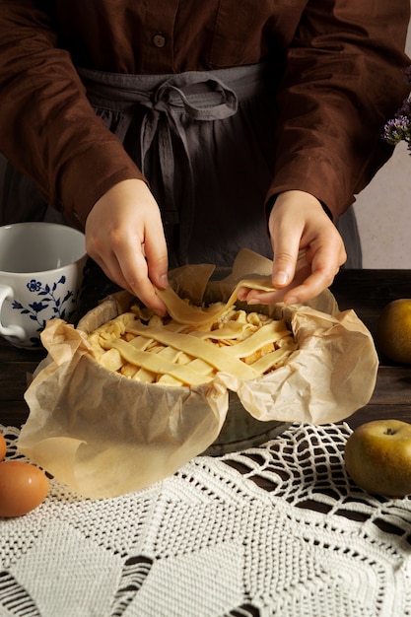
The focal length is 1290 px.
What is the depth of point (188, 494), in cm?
134.3
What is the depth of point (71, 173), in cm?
154.9
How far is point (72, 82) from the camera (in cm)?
161.3
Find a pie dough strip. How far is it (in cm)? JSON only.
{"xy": [197, 350], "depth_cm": 142.0}
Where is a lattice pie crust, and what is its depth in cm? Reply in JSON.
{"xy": [192, 343], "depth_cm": 143.7}
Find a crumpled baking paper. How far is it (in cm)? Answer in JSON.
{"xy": [171, 418], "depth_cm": 132.3}
